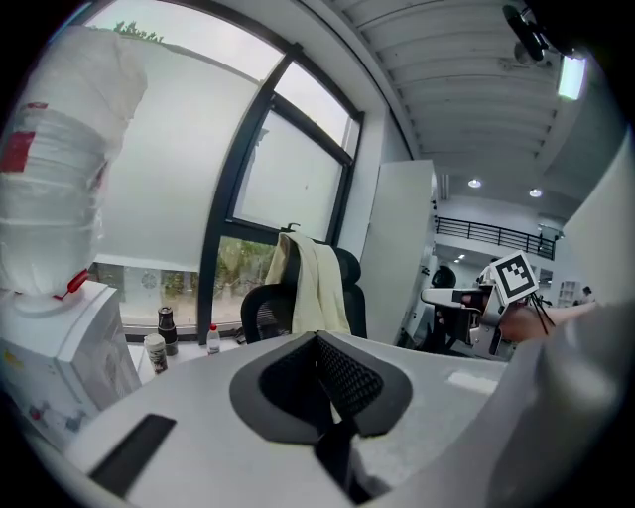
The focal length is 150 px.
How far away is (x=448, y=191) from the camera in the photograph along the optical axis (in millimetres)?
5097

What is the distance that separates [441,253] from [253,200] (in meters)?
7.277

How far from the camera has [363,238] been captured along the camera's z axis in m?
1.144

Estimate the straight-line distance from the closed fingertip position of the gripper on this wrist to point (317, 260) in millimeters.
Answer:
341

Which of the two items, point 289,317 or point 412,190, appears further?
point 412,190

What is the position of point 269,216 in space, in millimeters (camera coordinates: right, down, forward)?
(-302, -236, 910)

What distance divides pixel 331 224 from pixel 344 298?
81.6 centimetres

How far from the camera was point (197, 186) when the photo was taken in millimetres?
595

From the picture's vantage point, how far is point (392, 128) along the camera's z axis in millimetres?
1255

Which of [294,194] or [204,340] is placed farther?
[294,194]

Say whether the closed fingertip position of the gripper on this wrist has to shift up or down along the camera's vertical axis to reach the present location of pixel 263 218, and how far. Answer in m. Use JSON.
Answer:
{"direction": "up", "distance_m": 0.271}

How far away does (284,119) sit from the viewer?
786mm

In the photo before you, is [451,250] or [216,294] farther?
[451,250]

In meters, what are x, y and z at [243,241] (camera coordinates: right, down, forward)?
(-0.433, -0.073, 0.830)

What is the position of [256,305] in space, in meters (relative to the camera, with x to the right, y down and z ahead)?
(-0.138, 0.117, 0.318)

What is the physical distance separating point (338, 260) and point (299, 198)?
2.163 ft

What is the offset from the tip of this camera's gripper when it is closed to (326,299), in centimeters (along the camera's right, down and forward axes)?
(2.2, 8.2, 32.5)

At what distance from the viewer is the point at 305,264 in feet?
1.316

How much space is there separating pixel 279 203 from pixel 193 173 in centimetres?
52.4

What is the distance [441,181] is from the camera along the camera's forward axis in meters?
4.938

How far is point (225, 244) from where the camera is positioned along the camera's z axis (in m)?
0.756

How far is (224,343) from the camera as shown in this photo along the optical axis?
2.409ft

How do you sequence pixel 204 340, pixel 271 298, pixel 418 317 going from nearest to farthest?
pixel 271 298 → pixel 204 340 → pixel 418 317

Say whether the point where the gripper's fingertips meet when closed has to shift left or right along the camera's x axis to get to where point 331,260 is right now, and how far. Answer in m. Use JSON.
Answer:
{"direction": "right", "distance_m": 0.044}

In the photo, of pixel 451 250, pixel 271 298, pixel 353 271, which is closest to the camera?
pixel 271 298

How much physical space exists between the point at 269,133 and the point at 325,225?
0.812 metres

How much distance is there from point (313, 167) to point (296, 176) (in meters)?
0.183
